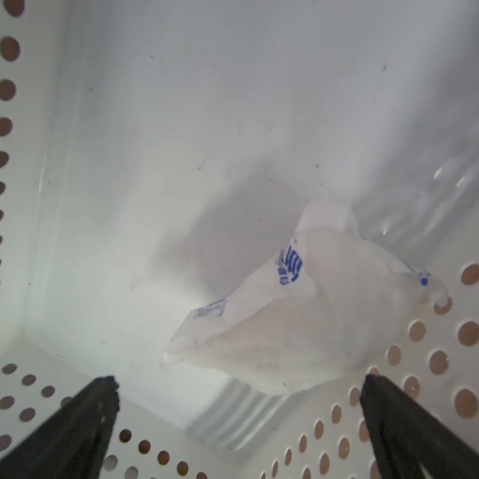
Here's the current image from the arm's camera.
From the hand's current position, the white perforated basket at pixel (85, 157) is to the left.
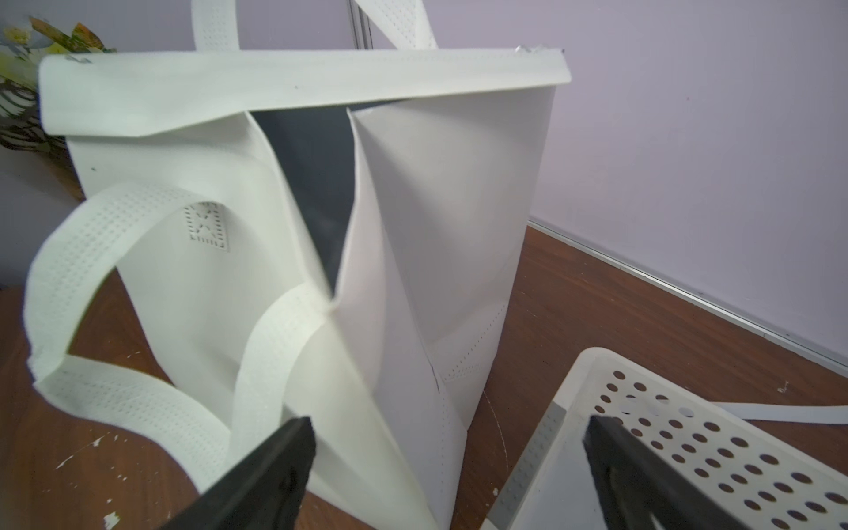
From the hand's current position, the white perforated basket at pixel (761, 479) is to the right.
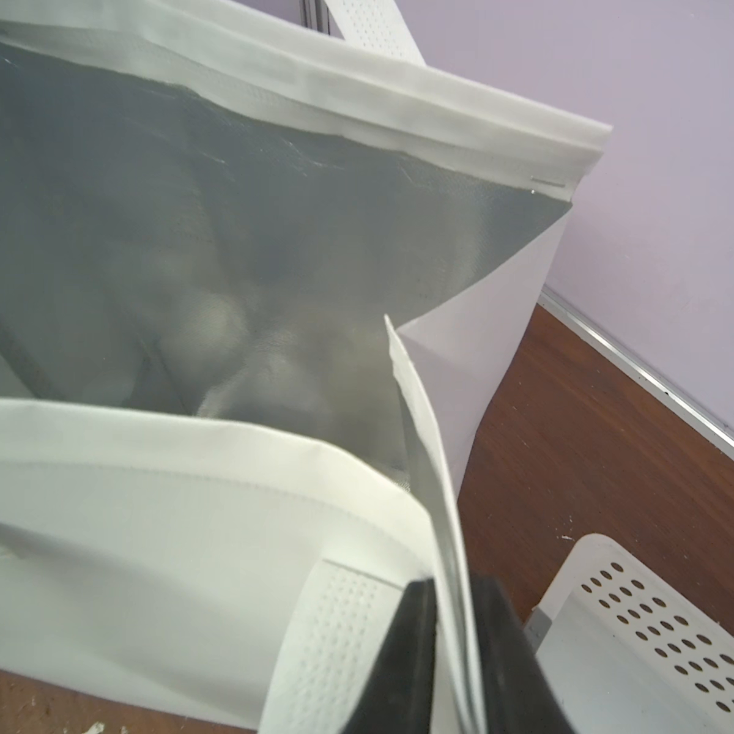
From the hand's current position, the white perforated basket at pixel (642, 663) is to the right.
